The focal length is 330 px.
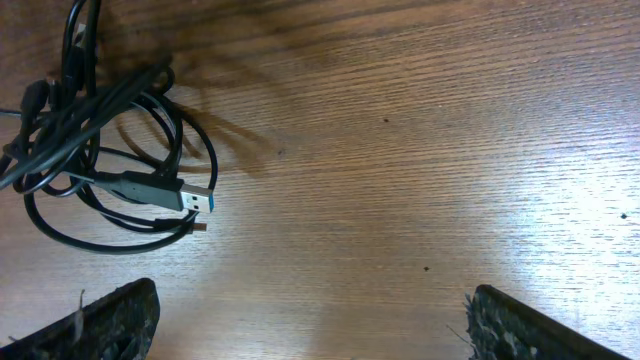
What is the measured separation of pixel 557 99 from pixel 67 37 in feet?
0.843

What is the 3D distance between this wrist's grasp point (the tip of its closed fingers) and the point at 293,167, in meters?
0.109

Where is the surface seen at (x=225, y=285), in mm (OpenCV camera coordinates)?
(-71, 83, 252)

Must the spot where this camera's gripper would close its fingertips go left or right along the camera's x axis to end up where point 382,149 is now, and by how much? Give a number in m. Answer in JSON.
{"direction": "right", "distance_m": 0.036}

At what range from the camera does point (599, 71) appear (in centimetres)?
14.0

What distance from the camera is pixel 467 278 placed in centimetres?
20.1

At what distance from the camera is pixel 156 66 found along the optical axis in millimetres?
180

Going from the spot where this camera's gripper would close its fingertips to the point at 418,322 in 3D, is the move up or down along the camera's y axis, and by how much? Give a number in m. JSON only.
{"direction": "down", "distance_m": 0.065}

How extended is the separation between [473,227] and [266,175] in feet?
0.411

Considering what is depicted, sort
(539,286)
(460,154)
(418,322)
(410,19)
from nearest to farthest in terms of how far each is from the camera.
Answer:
(410,19) < (460,154) < (539,286) < (418,322)

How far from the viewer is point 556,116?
0.152 m

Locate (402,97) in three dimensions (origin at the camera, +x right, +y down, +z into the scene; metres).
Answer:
(0.043, -0.041, 0.163)

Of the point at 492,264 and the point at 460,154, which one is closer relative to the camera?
the point at 460,154

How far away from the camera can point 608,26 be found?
0.133m

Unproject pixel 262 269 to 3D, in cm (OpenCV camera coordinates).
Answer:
(-4.0, 6.6, 23.6)

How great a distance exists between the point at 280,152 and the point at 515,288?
0.165 meters

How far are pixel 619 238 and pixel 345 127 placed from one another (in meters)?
0.156

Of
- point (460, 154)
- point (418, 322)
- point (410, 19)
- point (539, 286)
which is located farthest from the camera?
point (418, 322)

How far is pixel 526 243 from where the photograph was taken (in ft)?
0.598

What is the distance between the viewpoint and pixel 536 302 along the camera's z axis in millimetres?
198

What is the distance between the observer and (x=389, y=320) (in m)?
0.231

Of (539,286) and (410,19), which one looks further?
(539,286)

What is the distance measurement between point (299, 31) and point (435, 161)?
0.097 meters

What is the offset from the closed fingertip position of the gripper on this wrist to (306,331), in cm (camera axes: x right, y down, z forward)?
(-0.8, 8.5, 16.0)

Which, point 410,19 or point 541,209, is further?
point 541,209

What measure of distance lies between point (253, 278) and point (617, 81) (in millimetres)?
236

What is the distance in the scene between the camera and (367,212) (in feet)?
0.644
